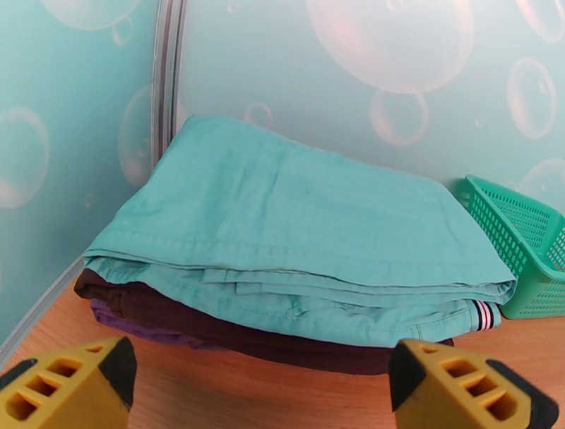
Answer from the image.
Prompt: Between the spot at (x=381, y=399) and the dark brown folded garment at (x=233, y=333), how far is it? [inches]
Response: 5.3 in.

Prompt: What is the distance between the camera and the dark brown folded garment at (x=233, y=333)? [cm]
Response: 18.8 cm.

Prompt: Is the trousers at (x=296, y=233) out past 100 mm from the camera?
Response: Yep.

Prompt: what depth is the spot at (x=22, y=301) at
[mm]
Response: 238 mm.

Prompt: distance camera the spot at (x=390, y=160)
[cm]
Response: 45.2 cm.

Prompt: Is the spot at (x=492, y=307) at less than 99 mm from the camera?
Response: Nope.

